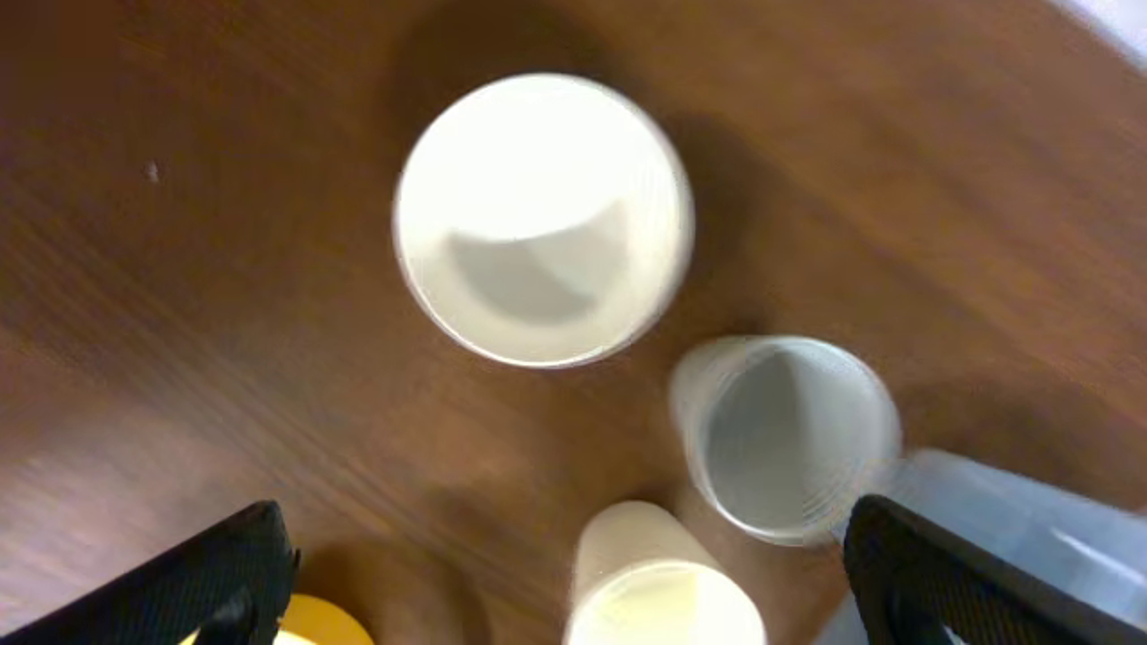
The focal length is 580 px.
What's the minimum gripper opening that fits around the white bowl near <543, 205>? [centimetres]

around 12.1 centimetres

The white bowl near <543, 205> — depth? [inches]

around 11.0 inches

